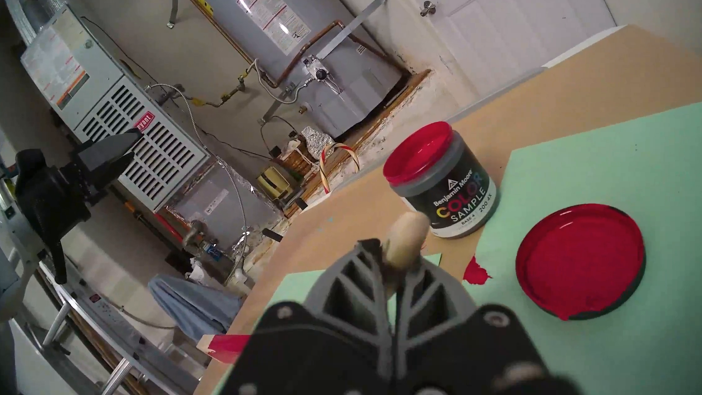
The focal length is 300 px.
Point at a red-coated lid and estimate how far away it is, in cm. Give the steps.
Location: (579, 262)
Opposite edges: (519, 283), (643, 241)
Apparent size = √((643 − 519)² + (283 − 241)²) = 131 px
Actual size ≈ 7.1 cm
Distance from the camera = focal length × actual size / apparent size = 300 × 7.1 / 131 = 16.3 cm
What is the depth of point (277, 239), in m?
1.24
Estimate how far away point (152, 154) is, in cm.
119.3
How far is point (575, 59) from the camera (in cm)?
33.6
